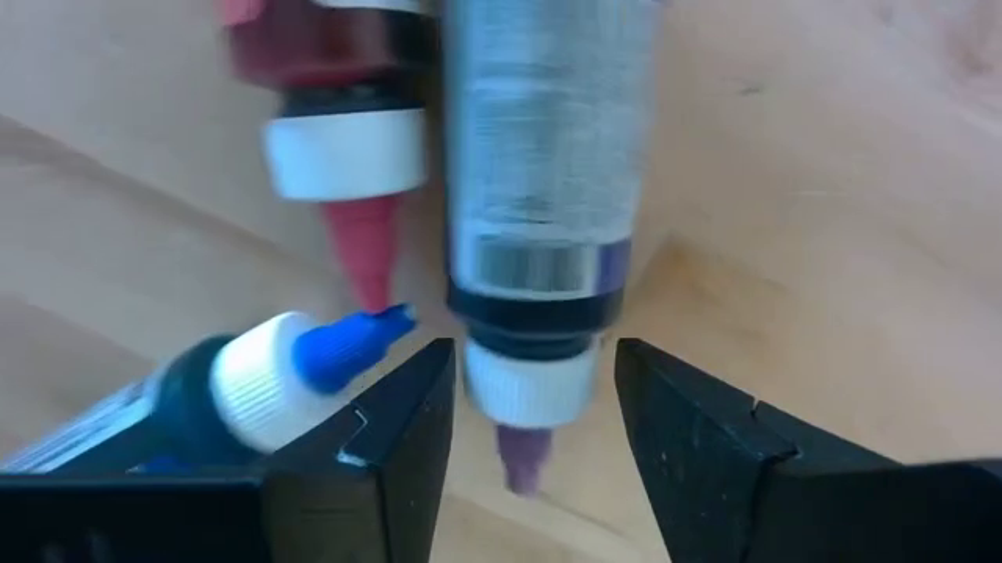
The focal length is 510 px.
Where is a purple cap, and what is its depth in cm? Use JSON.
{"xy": [523, 444], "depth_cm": 11.1}
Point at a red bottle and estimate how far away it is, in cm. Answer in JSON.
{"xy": [335, 52], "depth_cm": 7.9}
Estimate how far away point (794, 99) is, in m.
0.10
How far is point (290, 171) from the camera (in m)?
0.09
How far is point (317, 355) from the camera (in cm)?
10.6
